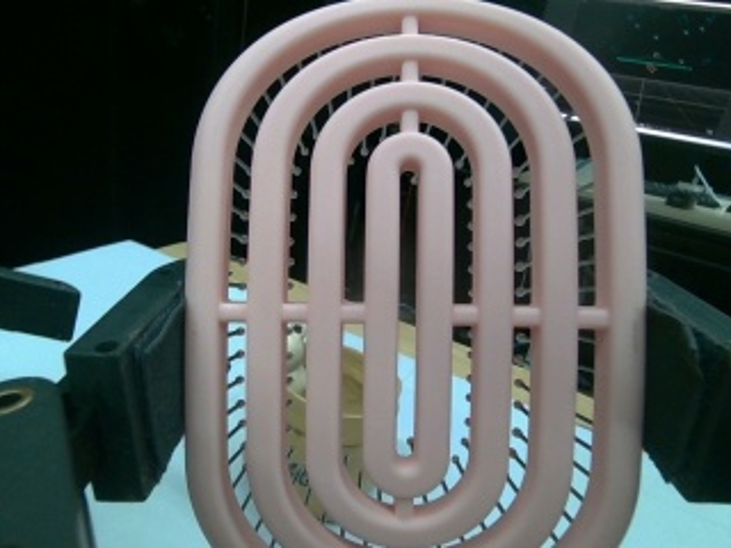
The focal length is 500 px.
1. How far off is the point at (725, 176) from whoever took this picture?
about 142.8cm
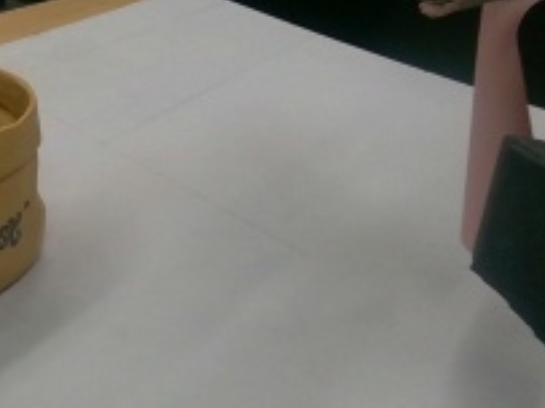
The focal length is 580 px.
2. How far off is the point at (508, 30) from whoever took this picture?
about 17.4cm
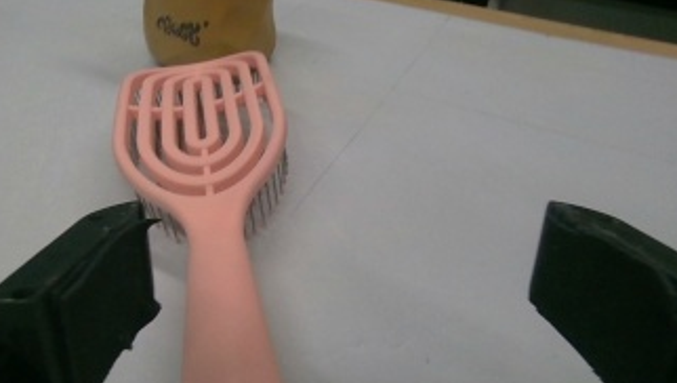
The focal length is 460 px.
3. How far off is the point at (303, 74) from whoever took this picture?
about 30.6cm
